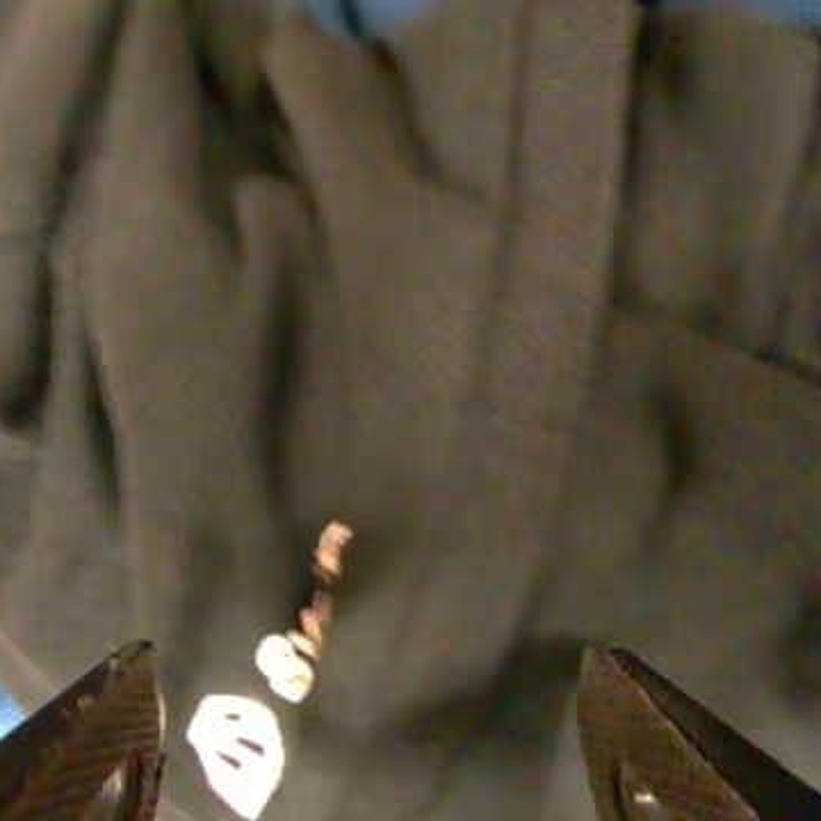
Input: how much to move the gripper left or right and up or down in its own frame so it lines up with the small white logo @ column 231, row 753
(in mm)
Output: 24 mm left, then 26 mm down
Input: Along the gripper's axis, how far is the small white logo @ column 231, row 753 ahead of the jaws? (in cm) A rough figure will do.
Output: 1 cm
